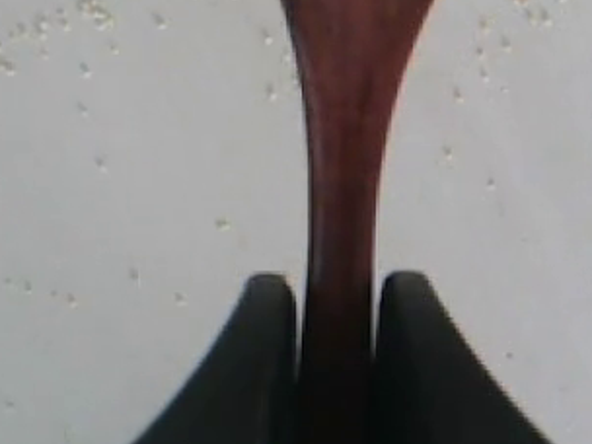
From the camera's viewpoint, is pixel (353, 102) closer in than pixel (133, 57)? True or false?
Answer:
True
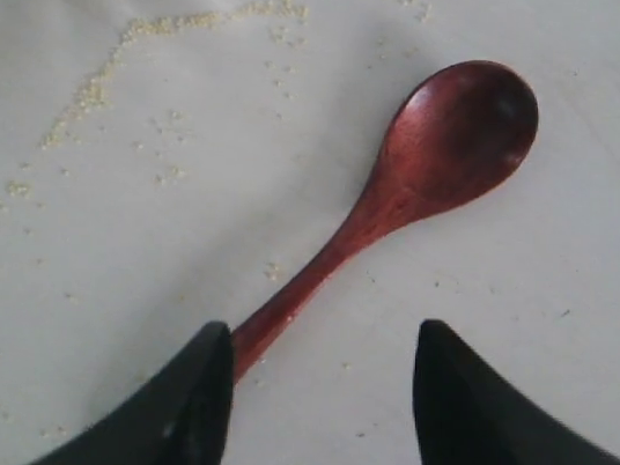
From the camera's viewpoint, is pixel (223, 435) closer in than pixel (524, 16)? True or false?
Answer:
True
